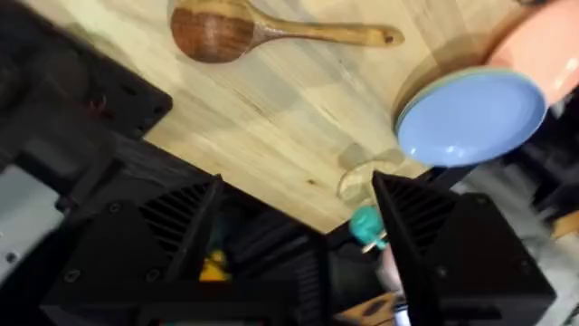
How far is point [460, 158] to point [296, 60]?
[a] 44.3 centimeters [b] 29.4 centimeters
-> b
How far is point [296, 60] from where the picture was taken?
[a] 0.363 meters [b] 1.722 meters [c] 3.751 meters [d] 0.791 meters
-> a
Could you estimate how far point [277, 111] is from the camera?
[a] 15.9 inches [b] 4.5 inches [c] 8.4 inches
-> a
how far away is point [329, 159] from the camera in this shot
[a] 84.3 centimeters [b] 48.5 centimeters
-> b
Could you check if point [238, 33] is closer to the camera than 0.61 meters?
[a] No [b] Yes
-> b
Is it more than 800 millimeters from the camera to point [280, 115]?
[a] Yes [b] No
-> b
